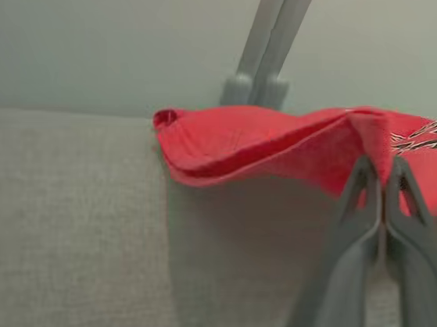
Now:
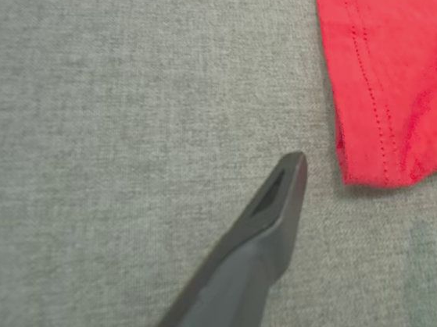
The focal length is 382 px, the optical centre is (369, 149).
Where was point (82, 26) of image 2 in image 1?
out of view
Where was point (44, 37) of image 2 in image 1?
out of view
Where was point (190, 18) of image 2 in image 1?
out of view
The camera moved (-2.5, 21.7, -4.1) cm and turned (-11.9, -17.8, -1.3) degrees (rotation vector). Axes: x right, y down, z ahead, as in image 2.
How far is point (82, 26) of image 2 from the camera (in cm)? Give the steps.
Match in image 1: out of view, so can't triangulate
Estimated depth ≈ 11.7 cm
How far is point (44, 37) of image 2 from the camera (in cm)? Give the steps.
Match in image 1: out of view, so can't triangulate
Estimated depth ≈ 11.2 cm
